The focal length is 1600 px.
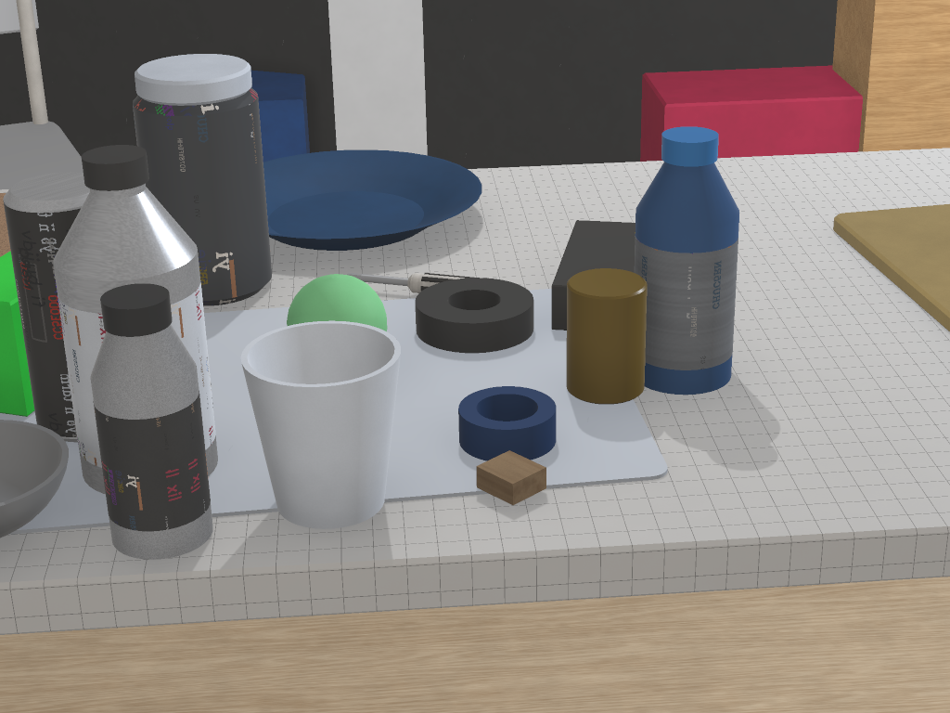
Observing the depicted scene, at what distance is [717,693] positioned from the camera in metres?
2.122

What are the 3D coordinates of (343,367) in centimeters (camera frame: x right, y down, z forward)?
(-6.4, 0.5, 78.3)

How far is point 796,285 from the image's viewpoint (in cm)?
102.5

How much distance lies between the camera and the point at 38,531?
762mm

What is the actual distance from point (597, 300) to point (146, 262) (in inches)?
9.48

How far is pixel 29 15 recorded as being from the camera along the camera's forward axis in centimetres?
292.1

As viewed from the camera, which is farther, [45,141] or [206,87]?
[45,141]

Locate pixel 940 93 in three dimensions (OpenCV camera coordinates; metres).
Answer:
(0.716, -0.405, 2.459)

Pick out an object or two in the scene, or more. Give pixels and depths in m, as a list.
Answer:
- plate (362, 197): 1.189 m
- bottle (687, 266): 0.852 m

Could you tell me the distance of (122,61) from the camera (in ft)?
12.917

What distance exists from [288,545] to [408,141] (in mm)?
2731

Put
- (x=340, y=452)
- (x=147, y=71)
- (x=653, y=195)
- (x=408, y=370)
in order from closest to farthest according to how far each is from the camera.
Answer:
(x=340, y=452)
(x=653, y=195)
(x=408, y=370)
(x=147, y=71)

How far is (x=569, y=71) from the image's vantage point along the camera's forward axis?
138.52 inches

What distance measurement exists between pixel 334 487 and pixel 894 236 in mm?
496

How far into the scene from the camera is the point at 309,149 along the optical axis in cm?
382.2

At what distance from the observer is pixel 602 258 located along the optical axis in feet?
3.246

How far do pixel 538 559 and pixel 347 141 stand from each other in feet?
9.011

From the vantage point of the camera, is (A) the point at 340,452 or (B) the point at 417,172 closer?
(A) the point at 340,452
